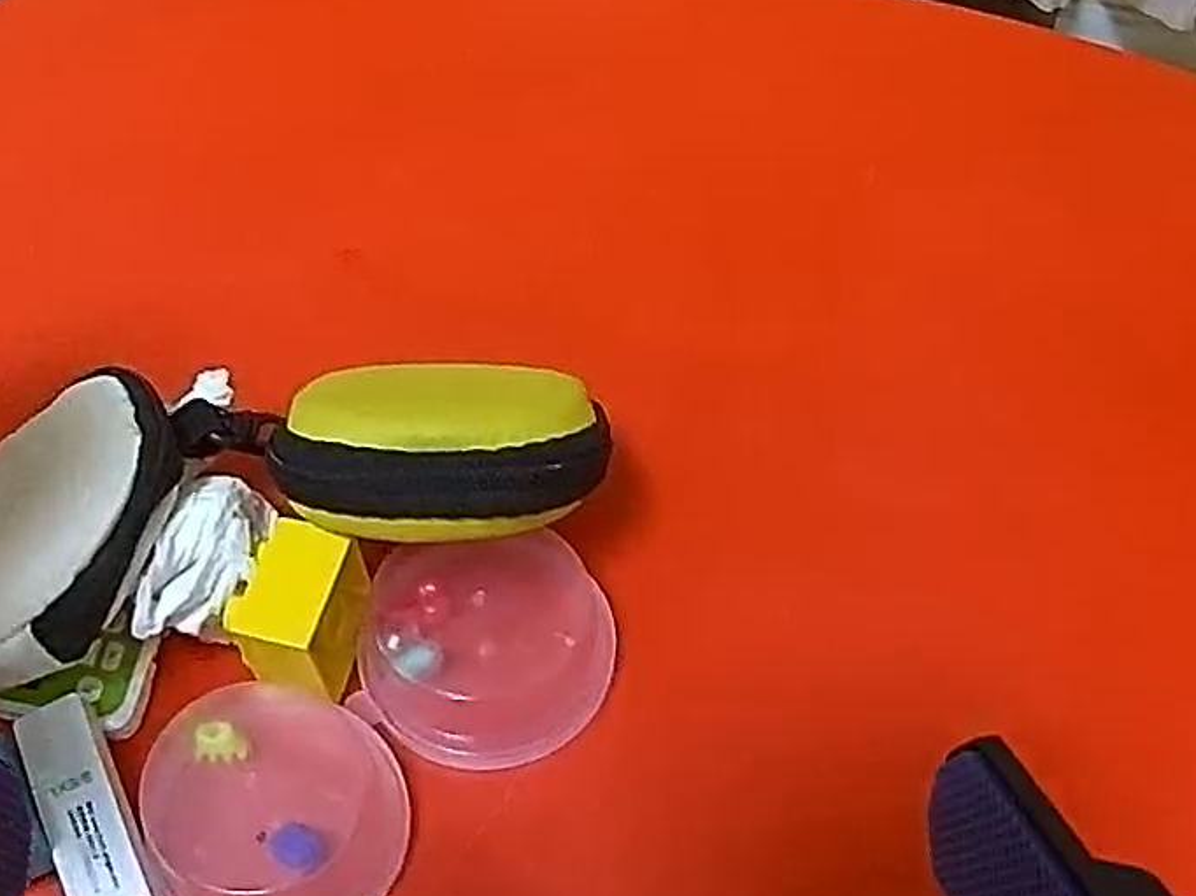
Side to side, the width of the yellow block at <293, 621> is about 2.9 cm.
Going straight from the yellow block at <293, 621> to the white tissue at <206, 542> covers 3.0 cm.
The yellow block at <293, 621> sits 22.9 cm from the camera.
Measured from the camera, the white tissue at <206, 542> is 24.2 cm away.
